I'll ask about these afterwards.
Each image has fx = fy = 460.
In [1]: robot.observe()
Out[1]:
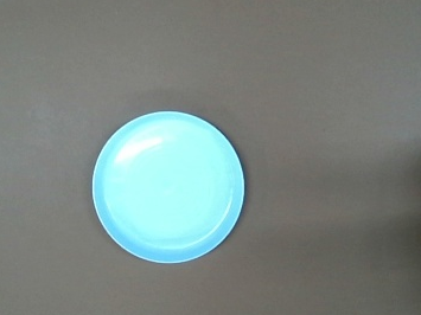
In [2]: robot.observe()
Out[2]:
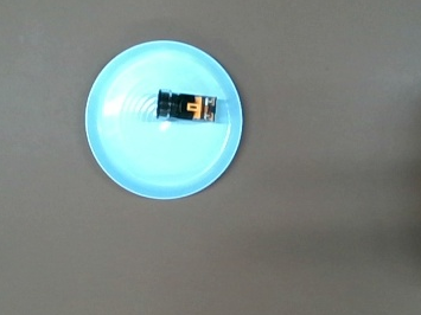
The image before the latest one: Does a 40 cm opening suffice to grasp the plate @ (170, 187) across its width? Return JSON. {"answer": true}
